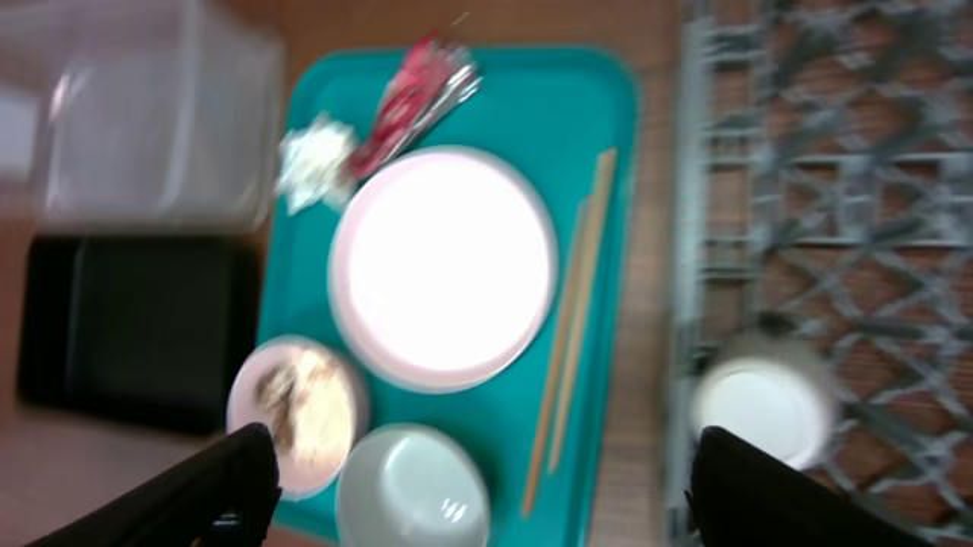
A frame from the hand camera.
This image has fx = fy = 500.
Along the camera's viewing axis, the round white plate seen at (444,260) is 397 mm out.
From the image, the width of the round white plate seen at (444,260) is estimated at 192 mm.
